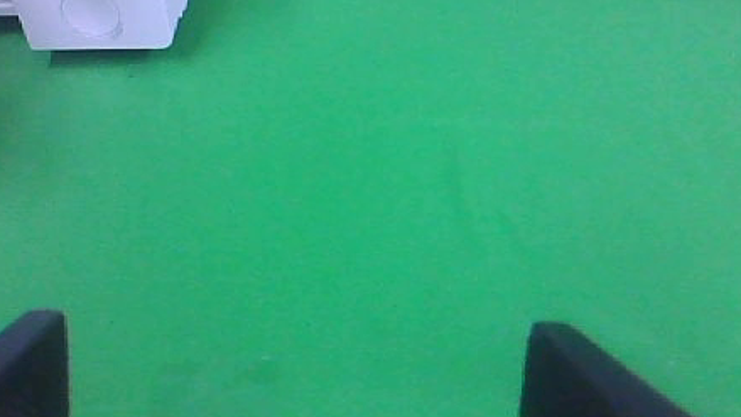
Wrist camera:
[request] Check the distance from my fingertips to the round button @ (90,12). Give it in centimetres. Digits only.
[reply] 42.3
